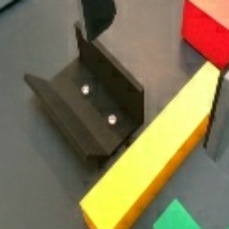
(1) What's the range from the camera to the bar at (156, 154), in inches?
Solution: 11.5
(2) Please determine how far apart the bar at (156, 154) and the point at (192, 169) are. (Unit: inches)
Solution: 2.3
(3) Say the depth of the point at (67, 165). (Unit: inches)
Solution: 13.3
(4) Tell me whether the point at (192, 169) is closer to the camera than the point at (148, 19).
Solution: yes
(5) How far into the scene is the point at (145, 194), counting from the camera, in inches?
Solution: 11.2
